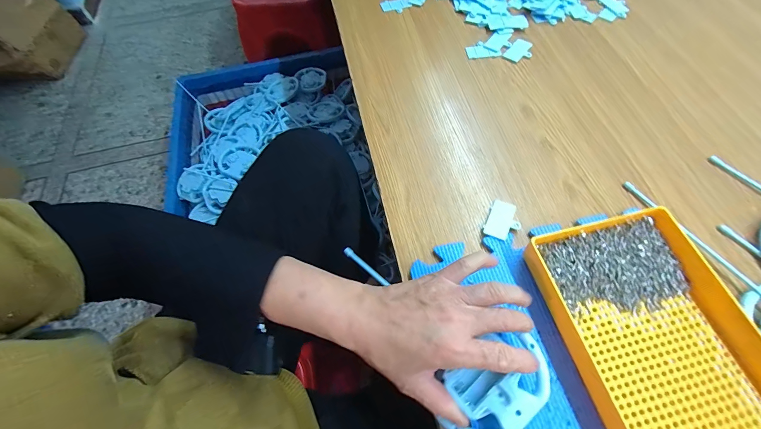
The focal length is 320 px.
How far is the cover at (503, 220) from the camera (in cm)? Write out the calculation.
Edges: (509, 203), (498, 239)
Physical size ≈ 4.3 cm
Apparent size = √((509 − 498)² + (239 − 203)²) = 38 px
Distance = focal length × physical size / apparent size = 320 × 4.3 / 38 = 36.2 cm
